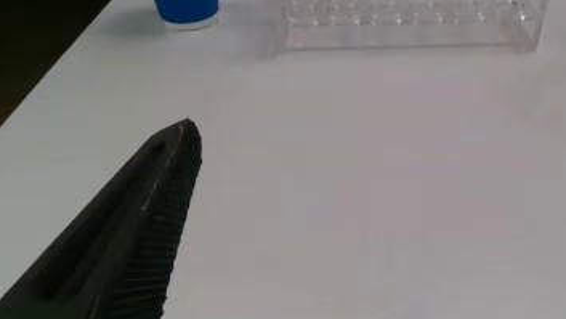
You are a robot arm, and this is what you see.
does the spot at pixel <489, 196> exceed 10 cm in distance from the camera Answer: yes
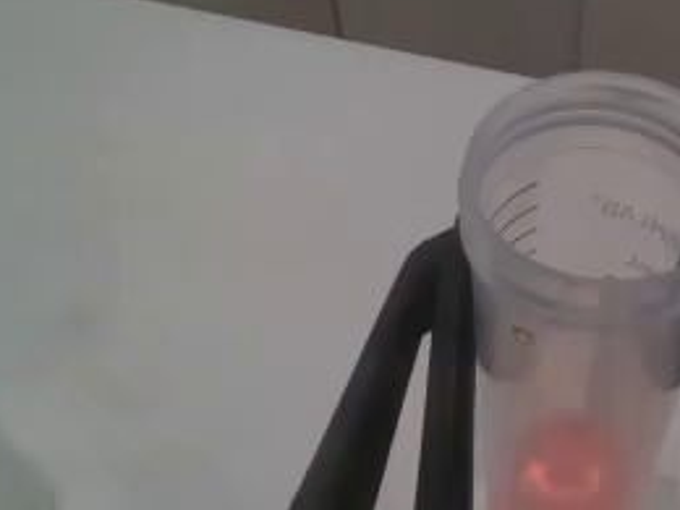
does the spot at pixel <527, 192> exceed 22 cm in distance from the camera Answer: no
